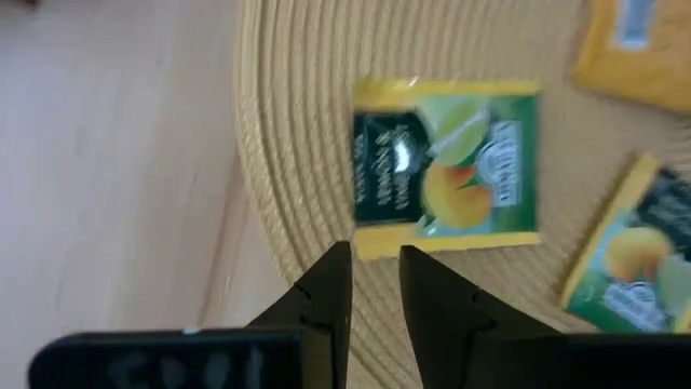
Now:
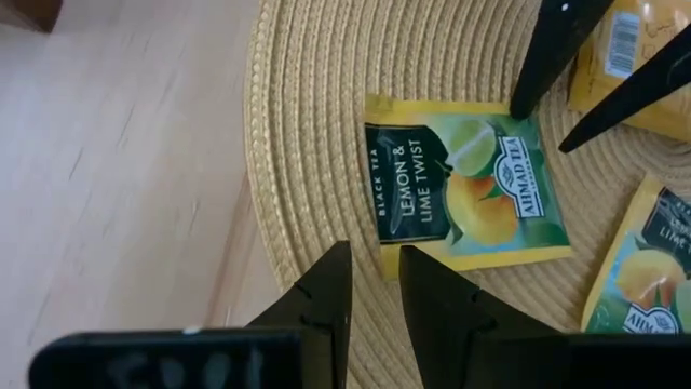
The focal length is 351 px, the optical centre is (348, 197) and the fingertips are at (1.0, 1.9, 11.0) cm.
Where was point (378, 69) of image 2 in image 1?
[369, 52]
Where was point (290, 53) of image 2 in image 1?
[279, 40]
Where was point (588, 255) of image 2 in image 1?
[576, 234]
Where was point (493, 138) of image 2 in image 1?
[485, 125]
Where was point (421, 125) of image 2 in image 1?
[411, 111]
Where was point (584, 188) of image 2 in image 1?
[576, 170]
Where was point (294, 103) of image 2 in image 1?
[283, 94]
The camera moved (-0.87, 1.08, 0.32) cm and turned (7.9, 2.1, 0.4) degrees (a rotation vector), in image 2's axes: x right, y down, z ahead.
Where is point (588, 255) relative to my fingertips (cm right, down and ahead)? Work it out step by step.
Same point in image 1: (576, 234)
Lens distortion: small
With the camera's turn undone = (576, 234) rotated by (-7.9, -2.1, -0.4) degrees = (564, 281)
Disparity in y = 281 − 255 = 26 px
Pixels from centre = 281 − 197 = 84 px
Depth = (focal length × move down − pixels from centre × move ahead) / disparity = (351 × 1.08 − 84 × 0.32) / 26 = (379.08 − 26.88) / 26 = 352.2 / 26 = 13.5 cm
Right of the camera ≈ 9.4 cm
Down from the camera ≈ 2.2 cm
From the fingertips = (right, down, depth) − fingertips = (9.4, 2.2, 13.5) − (1.0, 1.9, 11.0) = (8.4, 0.3, 2.5) cm
Between the fingers? no
